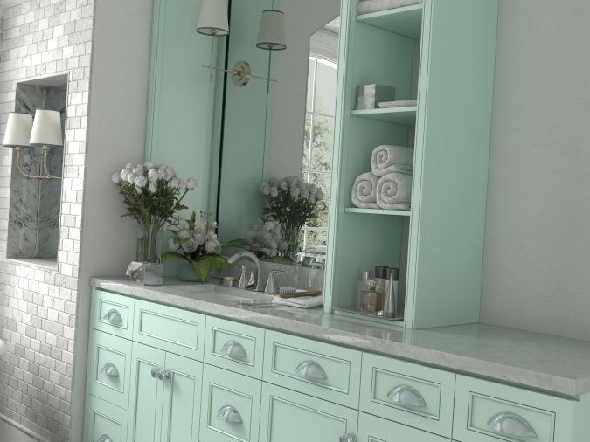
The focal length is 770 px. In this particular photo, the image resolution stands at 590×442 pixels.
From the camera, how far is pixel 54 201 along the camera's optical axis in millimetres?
4816

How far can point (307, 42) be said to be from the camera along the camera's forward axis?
13.4 feet

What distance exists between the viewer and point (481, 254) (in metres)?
3.23

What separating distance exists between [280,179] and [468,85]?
139 centimetres

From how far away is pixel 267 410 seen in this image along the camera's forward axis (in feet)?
10.3

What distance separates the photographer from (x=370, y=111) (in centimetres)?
321

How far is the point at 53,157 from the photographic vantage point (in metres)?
4.85

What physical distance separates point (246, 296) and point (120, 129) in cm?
118

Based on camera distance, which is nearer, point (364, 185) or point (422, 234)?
point (422, 234)

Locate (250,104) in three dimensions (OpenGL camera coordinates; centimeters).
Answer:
(-25, 67, -442)

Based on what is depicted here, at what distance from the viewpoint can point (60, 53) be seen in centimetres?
442

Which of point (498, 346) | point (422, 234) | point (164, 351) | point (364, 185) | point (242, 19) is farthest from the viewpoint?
point (242, 19)

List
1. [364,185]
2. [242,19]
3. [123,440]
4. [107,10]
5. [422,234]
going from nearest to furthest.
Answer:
1. [422,234]
2. [364,185]
3. [123,440]
4. [107,10]
5. [242,19]

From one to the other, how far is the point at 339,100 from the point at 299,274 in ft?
3.66

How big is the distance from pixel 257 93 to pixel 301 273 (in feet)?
3.55

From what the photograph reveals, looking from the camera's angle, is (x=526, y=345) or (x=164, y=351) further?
(x=164, y=351)

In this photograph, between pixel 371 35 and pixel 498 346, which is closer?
pixel 498 346

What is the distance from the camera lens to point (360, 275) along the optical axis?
340cm

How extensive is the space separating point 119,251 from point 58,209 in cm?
69

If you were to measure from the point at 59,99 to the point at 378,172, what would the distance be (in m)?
2.50

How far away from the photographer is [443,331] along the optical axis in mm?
2947

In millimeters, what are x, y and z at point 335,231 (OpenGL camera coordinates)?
(171, -42, -3276)

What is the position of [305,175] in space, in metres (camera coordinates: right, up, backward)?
(0.06, 0.24, -4.06)
